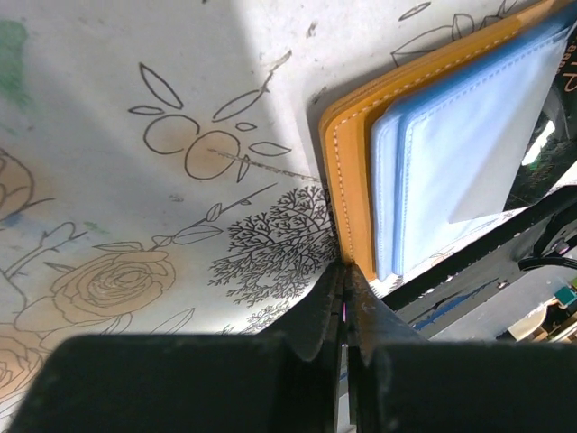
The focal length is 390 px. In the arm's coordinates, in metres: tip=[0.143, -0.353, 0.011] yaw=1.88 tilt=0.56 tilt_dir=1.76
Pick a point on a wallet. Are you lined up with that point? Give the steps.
Wallet: pixel (350, 116)
Spot straight below the gripper: (340, 266)
Gap right in the picture: about 0.001 m
Gap up in the picture: about 0.074 m
Picture right, in the arm's axes = (cos(yaw), sin(yaw)) = (cos(1.88), sin(1.88)) = (-0.304, 0.953)
Picture up, in the arm's axes = (-sin(yaw), cos(yaw)) = (-0.953, -0.304)
Move = gap right * picture right + gap up * picture up = 0.001 * (-0.304, 0.953) + 0.074 * (-0.953, -0.304) = (-0.071, -0.022) m
Target = tip + move = (0.143, -0.353) + (-0.071, -0.022) = (0.072, -0.375) m
Distance to move = sqrt((-0.071)^2 + (-0.022)^2) = 0.074 m
Lined up (within 0.02 m)? 0.074 >= 0.02, so no
